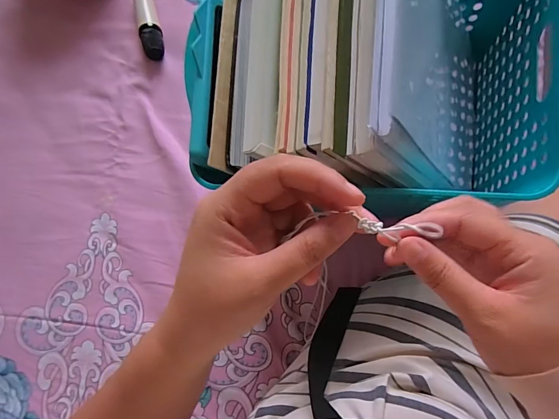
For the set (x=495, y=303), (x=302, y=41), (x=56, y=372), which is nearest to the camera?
(x=495, y=303)

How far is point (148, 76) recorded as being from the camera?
664 mm

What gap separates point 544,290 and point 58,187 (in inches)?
26.93

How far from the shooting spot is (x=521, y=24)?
1.373 feet

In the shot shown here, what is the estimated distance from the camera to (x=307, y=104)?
1.037 ft

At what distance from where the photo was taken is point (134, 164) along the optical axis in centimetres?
63.4

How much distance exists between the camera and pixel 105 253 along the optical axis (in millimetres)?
610

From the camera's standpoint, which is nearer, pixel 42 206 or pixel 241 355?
pixel 241 355

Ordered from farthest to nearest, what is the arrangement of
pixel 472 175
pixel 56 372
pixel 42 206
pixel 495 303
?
pixel 42 206
pixel 56 372
pixel 472 175
pixel 495 303

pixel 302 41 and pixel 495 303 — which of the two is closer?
pixel 495 303

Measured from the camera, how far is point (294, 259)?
0.19 metres

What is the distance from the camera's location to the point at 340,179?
0.612ft

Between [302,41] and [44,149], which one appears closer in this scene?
[302,41]

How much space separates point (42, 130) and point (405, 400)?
0.71m

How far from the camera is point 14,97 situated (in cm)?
72.1

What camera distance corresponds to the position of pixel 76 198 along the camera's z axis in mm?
632

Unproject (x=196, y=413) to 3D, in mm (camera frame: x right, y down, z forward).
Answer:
(-123, 303, 521)

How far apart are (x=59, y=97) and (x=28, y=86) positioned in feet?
0.23

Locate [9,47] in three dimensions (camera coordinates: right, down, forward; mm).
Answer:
(-494, -289, 747)

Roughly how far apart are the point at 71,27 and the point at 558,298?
0.83 m

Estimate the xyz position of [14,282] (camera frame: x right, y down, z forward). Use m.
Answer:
(-0.444, 0.127, 0.630)

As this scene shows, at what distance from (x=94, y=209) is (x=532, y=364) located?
627 mm

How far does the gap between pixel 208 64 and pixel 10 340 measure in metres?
0.56
